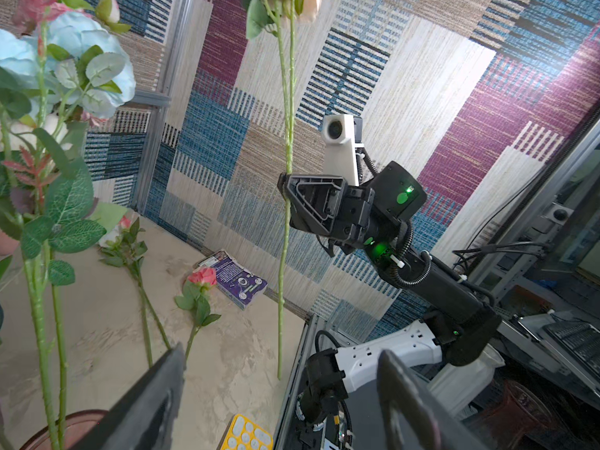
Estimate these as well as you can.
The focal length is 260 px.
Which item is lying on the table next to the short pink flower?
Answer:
A purple printed packet or booklet.
Say the depth of the point at <368, 40>.
Answer:
The point at <368, 40> sits about 62.3 cm away.
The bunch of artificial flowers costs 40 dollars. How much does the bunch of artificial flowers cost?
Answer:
40 dollars.
Estimate the distance between the camera and the point at <458, 312>.
Answer:
It's about 47.6 cm away.
Which of these is closer to the viewer: the purple booklet at <239, 280> or the point at <311, 395>?
Answer:
It's the point at <311, 395>.
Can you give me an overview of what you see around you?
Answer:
I see a light tabletop with artificial-looking flowers on it, and more flowers standing upright on the left. Across from me, a black and white robot arm with green lights is holding a long green stem in its gripper. Behind it is a patchwork-patterned surface in blue, purple and beige, with part of a keyboard at the right edge.
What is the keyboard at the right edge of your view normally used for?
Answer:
It is used for typing text and commands into a computer.
